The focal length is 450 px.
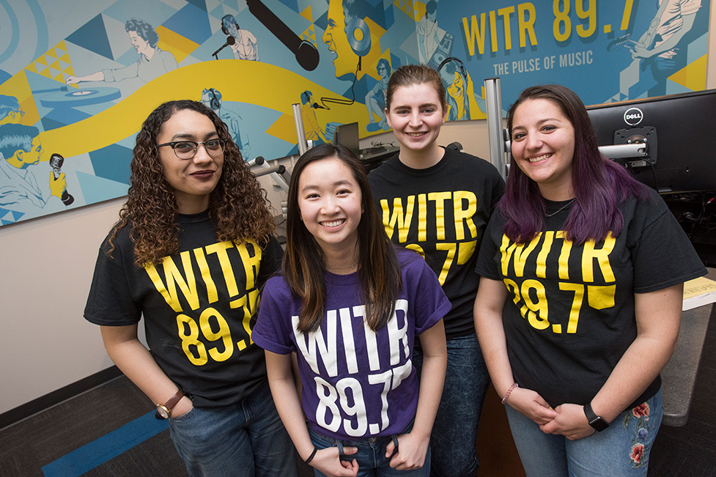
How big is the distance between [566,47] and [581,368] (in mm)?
3488

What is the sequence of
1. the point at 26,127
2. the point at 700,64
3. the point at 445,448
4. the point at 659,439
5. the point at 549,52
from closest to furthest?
the point at 445,448 → the point at 659,439 → the point at 26,127 → the point at 700,64 → the point at 549,52

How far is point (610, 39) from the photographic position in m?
3.48

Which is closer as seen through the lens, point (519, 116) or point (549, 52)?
point (519, 116)

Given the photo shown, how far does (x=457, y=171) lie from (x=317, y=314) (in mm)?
655

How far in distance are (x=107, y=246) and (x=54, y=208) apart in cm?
201

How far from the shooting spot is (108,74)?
284cm

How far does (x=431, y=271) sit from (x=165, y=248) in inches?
26.3

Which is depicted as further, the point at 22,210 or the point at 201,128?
the point at 22,210

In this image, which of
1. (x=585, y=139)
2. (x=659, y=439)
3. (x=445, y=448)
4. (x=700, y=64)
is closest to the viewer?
(x=585, y=139)

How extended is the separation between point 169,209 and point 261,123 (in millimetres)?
2586

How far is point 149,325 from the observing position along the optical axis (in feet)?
4.04

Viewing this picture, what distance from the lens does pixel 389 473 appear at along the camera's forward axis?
1.14 meters

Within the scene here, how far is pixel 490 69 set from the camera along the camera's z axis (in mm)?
4249

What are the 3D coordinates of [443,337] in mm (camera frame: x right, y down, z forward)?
(218, 251, 1152)

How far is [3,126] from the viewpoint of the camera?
2.53 meters

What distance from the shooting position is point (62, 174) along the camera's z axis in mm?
2744

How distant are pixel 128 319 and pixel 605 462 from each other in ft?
3.98

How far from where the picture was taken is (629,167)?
1.76m

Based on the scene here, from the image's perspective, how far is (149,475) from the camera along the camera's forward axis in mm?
2162

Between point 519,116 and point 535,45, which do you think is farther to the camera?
point 535,45

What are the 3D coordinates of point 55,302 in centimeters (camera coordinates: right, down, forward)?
(-188, 40, 283)

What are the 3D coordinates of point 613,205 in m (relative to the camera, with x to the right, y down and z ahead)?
(0.57, -0.07, 1.01)
